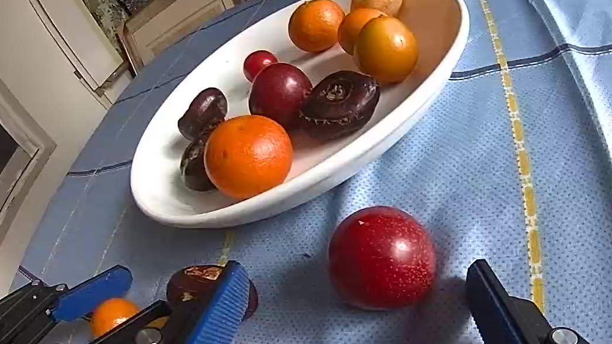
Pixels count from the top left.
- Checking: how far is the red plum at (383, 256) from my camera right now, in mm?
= 112
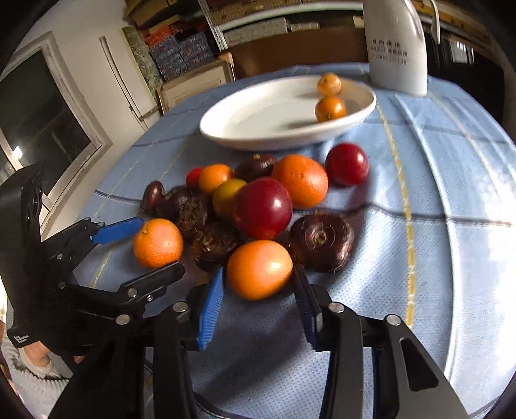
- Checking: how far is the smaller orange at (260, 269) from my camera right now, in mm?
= 107
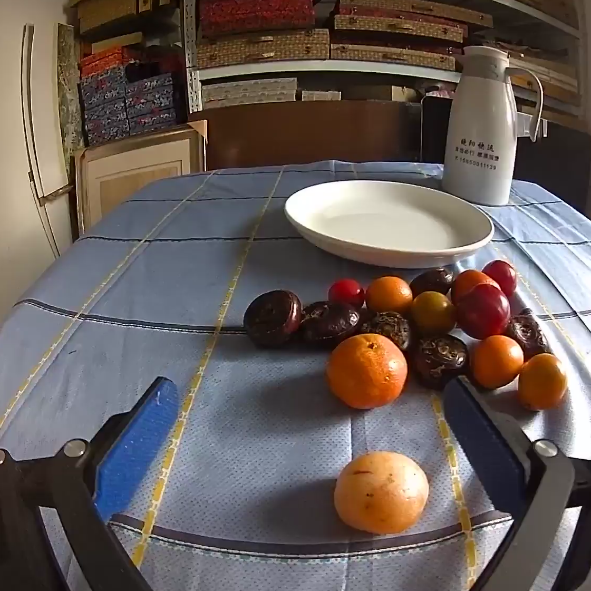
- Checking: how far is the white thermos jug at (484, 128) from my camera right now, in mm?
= 446
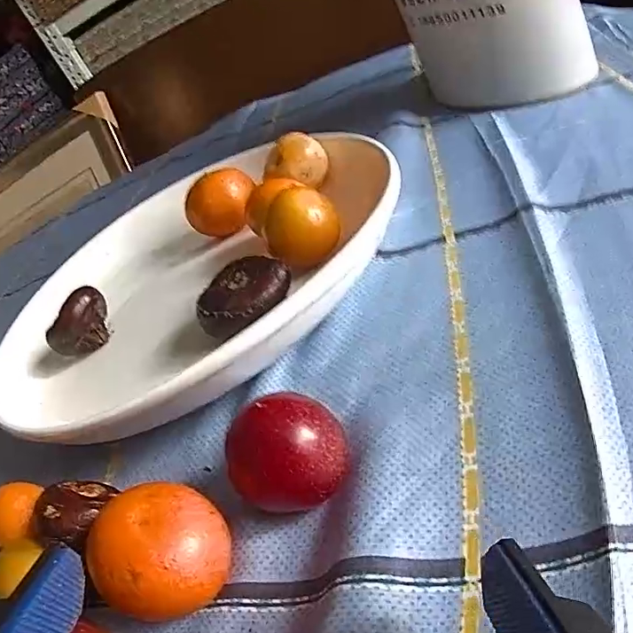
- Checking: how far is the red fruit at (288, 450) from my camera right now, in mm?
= 158
